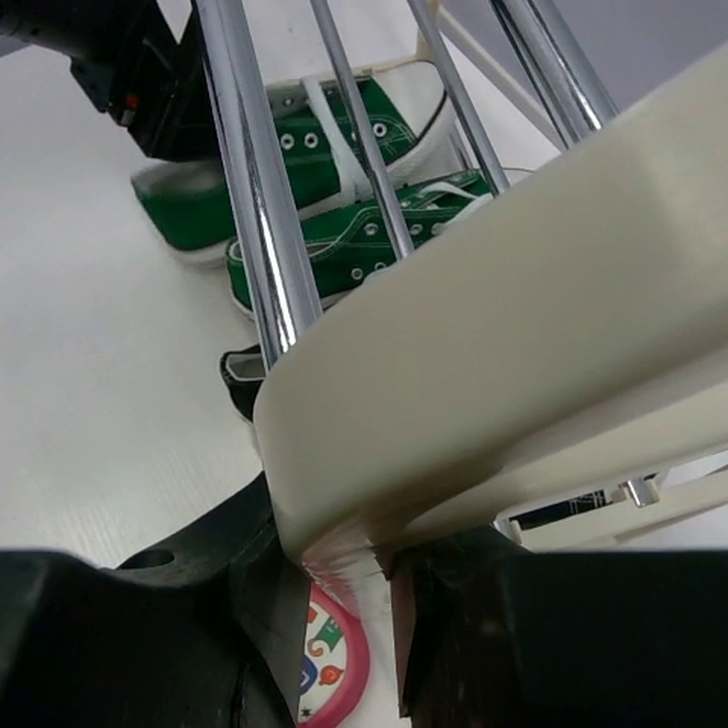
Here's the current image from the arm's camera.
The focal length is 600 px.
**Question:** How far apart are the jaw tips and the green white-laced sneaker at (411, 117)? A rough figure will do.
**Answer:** 37 cm.

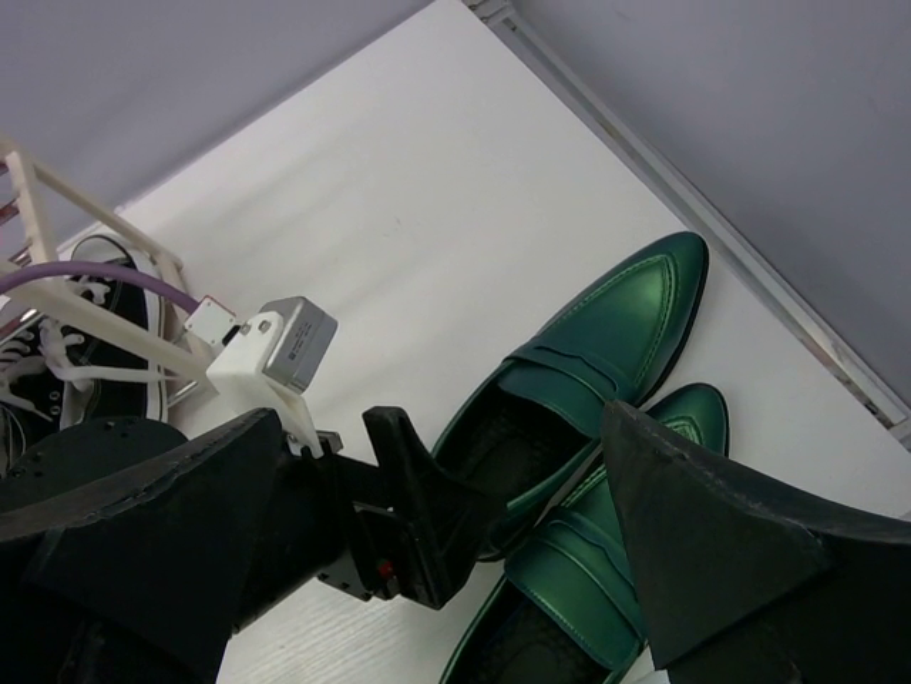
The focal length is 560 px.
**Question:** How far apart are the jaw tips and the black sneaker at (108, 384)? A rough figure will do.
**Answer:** 44 cm.

